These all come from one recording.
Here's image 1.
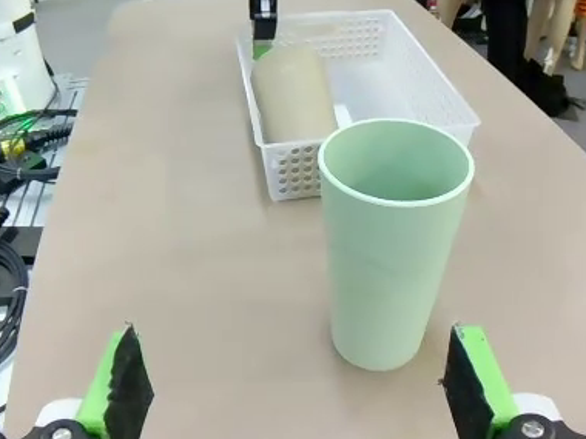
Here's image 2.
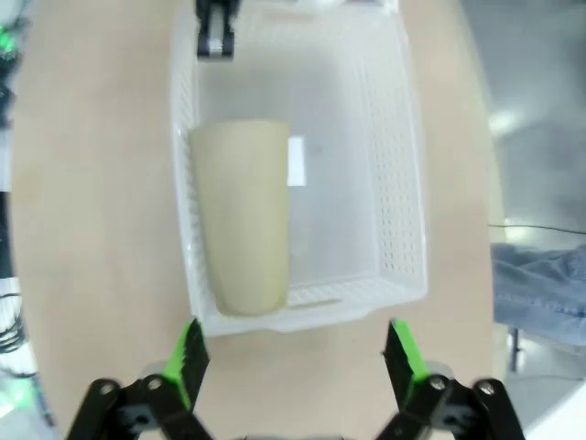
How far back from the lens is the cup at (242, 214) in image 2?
24.8 centimetres
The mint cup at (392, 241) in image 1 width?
7.2 centimetres
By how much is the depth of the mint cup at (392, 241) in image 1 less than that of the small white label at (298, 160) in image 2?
5.4 centimetres
